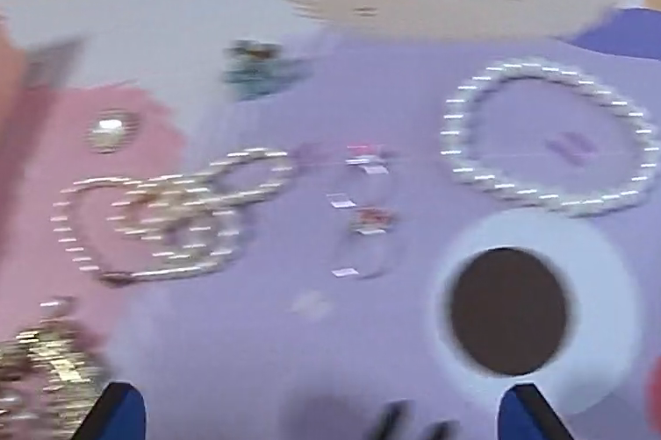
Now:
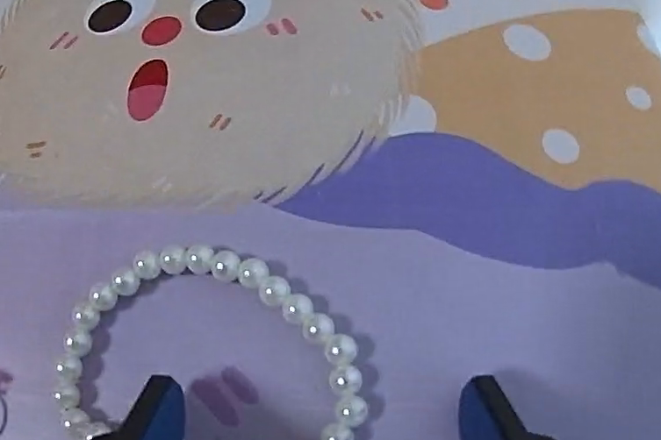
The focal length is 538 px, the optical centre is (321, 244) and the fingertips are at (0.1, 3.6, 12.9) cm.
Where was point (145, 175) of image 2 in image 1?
[469, 25]
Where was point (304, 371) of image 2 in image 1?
[614, 132]
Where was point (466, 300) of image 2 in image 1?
out of view
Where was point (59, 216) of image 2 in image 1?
[408, 49]
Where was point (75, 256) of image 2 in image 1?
[430, 72]
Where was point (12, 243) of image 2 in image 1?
[368, 67]
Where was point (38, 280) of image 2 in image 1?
[404, 88]
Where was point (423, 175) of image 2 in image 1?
[647, 30]
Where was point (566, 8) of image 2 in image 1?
out of view
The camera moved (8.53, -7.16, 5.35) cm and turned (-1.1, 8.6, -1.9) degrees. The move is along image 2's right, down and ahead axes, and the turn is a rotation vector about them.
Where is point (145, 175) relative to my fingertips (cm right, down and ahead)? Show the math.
Same point in image 1: (469, 25)
Lens distortion: too large to triangulate
Depth by eye ≈ 15.2 cm
Right of the camera ≈ -5.2 cm
Down from the camera ≈ -2.0 cm
Offset = (right, down, depth) − fingertips = (-5.2, -2.0, 15.2) − (0.1, 3.6, 12.9) = (-5.3, -5.6, 2.3) cm
Between the fingers? no
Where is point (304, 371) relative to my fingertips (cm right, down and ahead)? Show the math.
Same point in image 1: (614, 132)
Lens distortion: too large to triangulate
Depth by eye ≈ 12.9 cm
Right of the camera = (x − centre x) × depth / focal length = (304 − 321) × 12.9 / 538 = -0.4 cm
Down from the camera = (y − centre y) × depth / focal length = (371 − 244) × 12.9 / 538 = 3.0 cm
Offset = (right, down, depth) − fingertips = (-0.4, 3.0, 12.9) − (0.1, 3.6, 12.9) = (-0.5, -0.6, 0.0) cm
Between the fingers? yes
